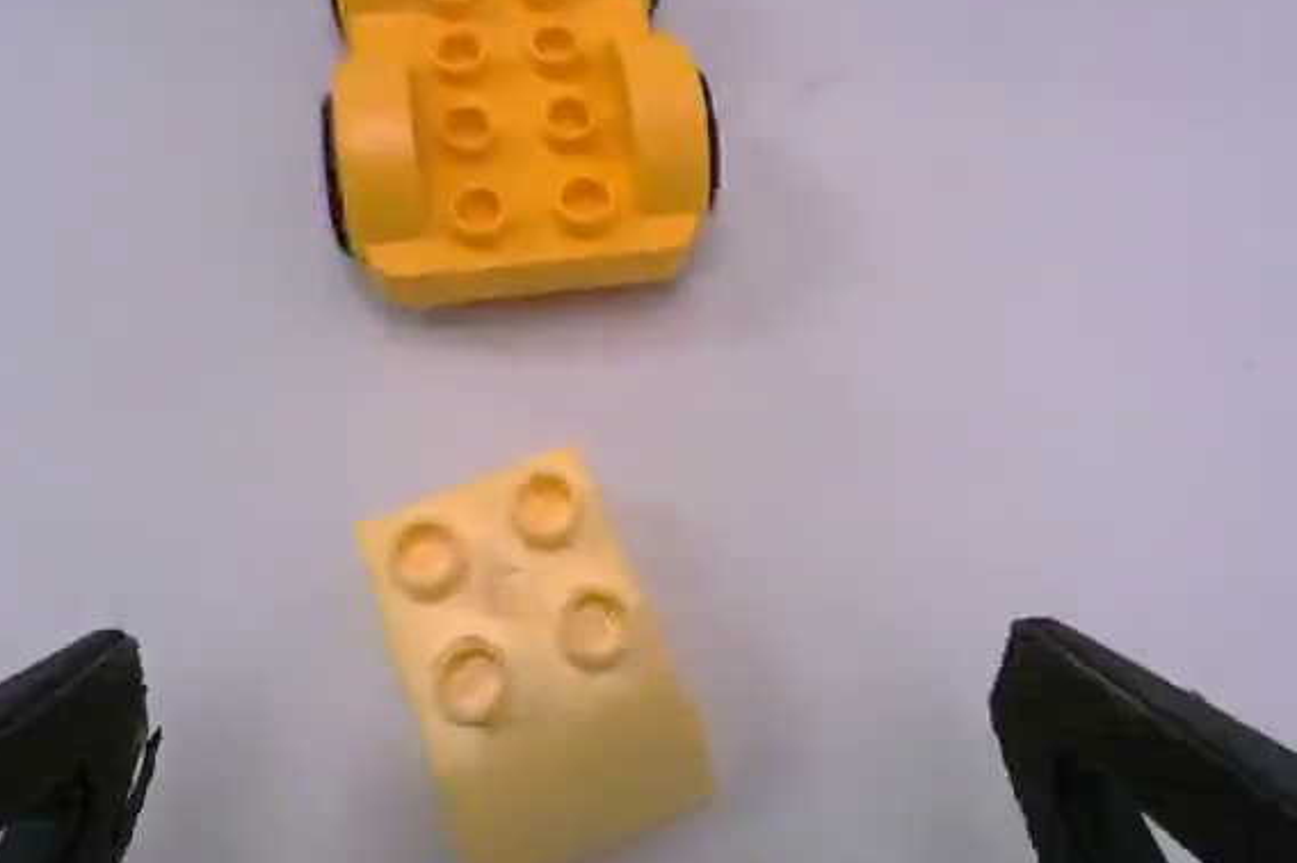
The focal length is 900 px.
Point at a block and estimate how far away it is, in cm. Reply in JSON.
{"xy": [562, 736], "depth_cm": 10.7}
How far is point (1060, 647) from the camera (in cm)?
8.4
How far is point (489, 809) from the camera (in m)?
0.105
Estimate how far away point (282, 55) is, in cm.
17.6
